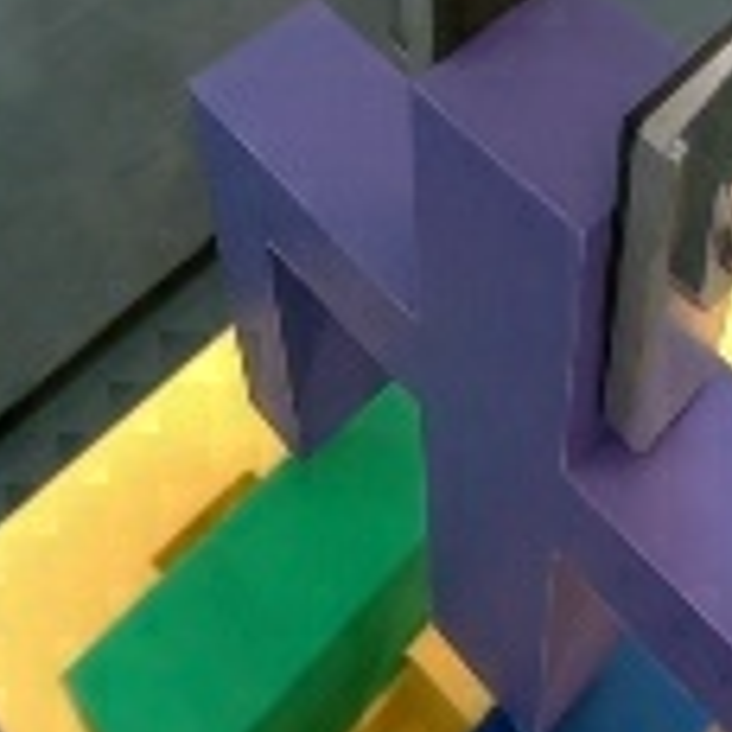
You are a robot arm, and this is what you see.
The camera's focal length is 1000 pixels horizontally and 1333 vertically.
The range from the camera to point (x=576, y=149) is 12.4 cm.
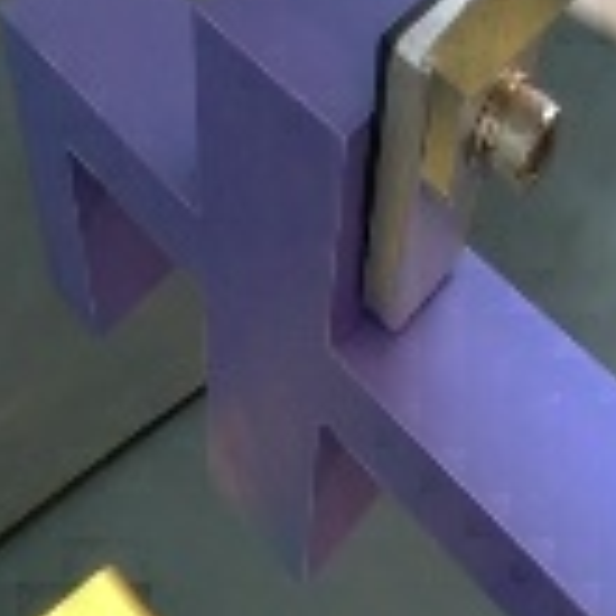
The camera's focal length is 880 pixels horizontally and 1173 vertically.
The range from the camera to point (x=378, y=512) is 54.3 cm.
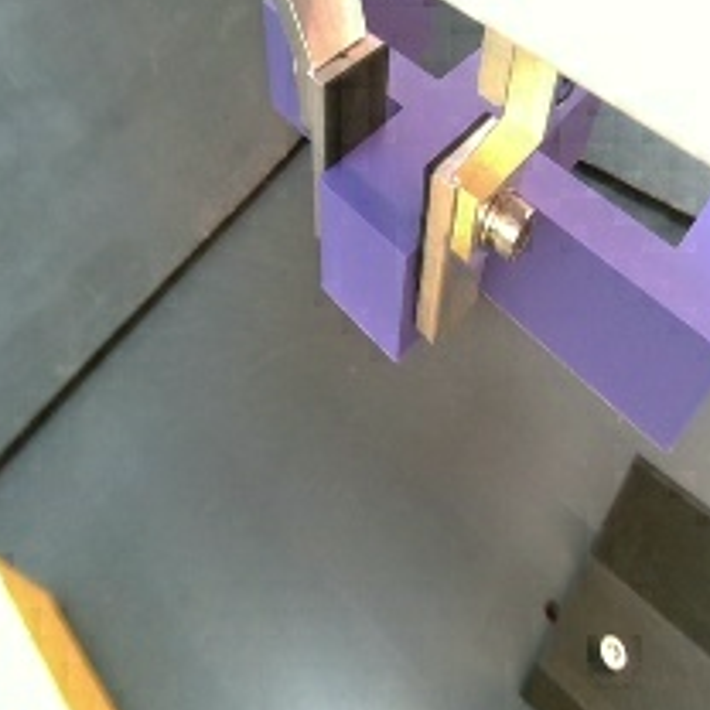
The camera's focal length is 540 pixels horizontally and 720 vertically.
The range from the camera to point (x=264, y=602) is 25.8 cm.
